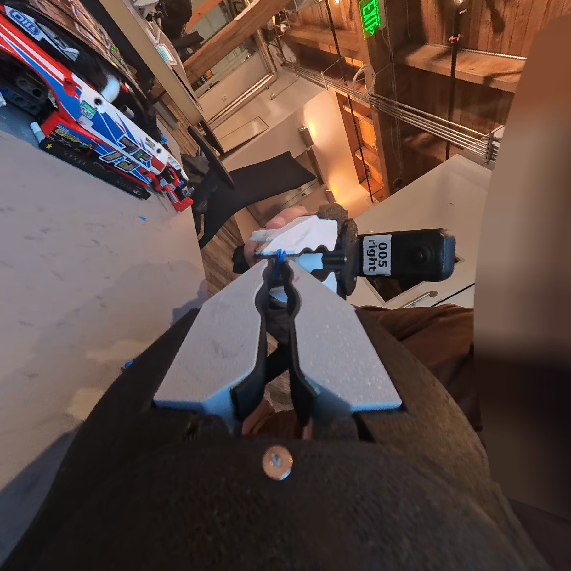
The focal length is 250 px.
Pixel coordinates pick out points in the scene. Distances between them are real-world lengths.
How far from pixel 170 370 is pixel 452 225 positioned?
3420mm

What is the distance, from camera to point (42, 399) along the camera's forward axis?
94 millimetres

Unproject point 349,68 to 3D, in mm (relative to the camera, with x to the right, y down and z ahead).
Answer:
(1096, -3688, 4359)

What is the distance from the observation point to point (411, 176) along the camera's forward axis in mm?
4511

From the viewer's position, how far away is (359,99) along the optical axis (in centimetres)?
415.4

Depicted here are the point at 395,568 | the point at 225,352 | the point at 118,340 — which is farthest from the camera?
the point at 118,340

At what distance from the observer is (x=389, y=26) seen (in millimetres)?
3326

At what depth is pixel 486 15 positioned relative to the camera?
252.8 cm

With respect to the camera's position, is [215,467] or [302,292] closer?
[215,467]

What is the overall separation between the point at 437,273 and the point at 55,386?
0.828 ft

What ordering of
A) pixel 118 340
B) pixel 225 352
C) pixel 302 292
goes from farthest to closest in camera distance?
pixel 118 340
pixel 302 292
pixel 225 352

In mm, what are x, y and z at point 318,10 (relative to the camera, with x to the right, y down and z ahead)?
(586, -4840, 4508)

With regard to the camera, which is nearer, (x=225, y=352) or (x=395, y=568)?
(x=395, y=568)

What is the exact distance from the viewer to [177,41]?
2.379 meters

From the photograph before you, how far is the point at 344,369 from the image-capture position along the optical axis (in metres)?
0.073

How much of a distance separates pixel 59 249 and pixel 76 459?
130mm

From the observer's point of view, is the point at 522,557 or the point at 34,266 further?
the point at 34,266

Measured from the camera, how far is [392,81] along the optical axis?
3788 mm

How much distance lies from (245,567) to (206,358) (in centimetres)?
4.6

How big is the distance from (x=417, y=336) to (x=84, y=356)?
0.372 m

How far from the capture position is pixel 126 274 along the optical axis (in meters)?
0.174

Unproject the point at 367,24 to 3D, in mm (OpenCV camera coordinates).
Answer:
(1024, -3256, 3205)

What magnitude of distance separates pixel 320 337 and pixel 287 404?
2.152 metres
